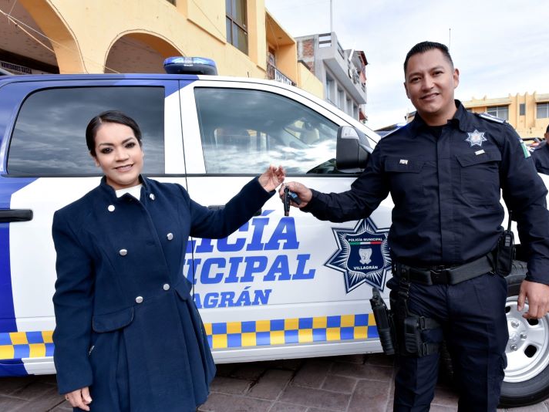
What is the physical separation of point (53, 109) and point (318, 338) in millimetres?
1815

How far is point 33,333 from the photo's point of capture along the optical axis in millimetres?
1926

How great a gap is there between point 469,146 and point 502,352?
31.6 inches

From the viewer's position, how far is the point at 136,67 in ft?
27.1

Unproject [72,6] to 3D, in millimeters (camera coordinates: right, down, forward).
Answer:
(-2529, -2502, 4989)

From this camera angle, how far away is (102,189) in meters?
1.22

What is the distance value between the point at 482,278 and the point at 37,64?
805cm

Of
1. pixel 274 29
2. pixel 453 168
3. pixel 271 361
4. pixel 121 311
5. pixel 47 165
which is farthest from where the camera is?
pixel 274 29

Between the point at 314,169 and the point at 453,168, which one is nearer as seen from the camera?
the point at 453,168

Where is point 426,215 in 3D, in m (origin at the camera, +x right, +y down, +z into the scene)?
(0.59, 0.04, 1.52)

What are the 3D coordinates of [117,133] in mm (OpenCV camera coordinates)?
(-466, -214, 1178)

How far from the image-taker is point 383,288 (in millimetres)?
2067

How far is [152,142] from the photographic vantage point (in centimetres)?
204

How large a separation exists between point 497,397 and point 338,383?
3.32 feet

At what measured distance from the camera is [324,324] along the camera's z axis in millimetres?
2044

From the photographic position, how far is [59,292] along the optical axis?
1.15 m

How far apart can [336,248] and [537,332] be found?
1160 mm

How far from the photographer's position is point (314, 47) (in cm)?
1890

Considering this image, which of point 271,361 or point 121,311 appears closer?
point 121,311

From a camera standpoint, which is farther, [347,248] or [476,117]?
[347,248]

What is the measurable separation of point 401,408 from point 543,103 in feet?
156

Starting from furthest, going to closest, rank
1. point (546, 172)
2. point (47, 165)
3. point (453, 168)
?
point (546, 172), point (47, 165), point (453, 168)

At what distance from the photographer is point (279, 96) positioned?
85.1 inches
